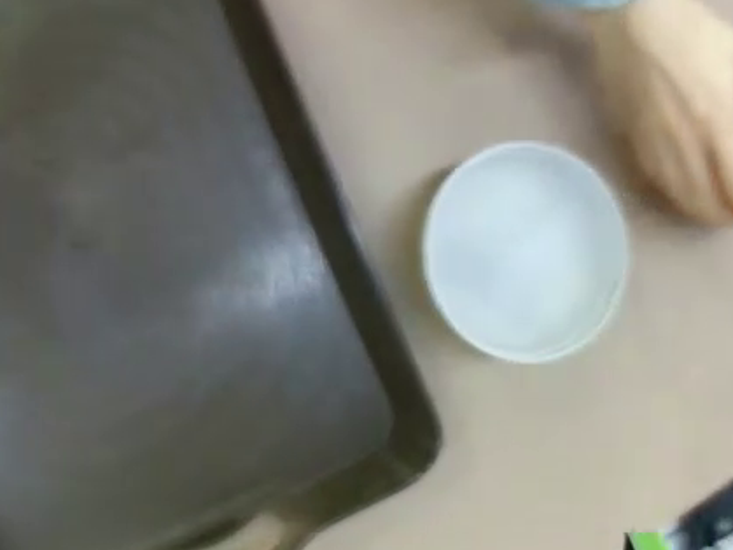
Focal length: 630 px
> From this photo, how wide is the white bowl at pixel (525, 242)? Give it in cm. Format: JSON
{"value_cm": 10.9}
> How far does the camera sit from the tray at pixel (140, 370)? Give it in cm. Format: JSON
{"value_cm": 30.9}
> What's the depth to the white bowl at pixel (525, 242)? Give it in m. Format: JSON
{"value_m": 0.336}
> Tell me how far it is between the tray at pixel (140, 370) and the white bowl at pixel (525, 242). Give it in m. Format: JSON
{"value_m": 0.215}
